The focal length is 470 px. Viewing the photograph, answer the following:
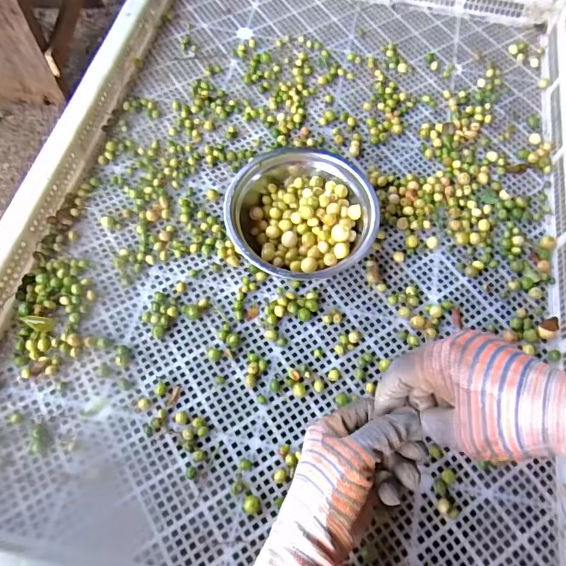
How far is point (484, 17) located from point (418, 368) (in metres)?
0.607

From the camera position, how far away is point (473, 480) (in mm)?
400

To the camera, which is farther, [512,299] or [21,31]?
[21,31]

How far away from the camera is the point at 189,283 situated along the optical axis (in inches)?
19.50

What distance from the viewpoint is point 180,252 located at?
50.9cm

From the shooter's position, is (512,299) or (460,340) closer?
(460,340)

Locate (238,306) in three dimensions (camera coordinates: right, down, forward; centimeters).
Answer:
(-4.4, 2.4, 48.2)

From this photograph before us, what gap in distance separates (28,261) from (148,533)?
0.292m

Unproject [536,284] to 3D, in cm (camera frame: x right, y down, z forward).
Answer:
(26.1, 0.2, 47.5)

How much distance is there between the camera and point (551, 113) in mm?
576

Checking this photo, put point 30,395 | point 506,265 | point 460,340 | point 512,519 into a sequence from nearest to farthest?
point 460,340, point 512,519, point 30,395, point 506,265

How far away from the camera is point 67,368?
45.2 centimetres

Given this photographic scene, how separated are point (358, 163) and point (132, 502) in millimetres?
427

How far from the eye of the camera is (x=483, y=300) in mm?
479

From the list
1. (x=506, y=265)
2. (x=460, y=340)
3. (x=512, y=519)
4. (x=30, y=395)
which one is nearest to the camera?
(x=460, y=340)

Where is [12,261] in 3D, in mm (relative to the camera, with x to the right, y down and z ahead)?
(-266, -22, 476)

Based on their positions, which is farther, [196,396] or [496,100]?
[496,100]

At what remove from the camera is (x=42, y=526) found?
39.7 cm

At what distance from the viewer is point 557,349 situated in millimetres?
443

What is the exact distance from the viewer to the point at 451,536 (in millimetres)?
381

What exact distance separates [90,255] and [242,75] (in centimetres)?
30.9

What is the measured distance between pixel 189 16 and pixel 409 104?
0.338 meters

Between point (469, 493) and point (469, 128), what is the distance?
42.2cm
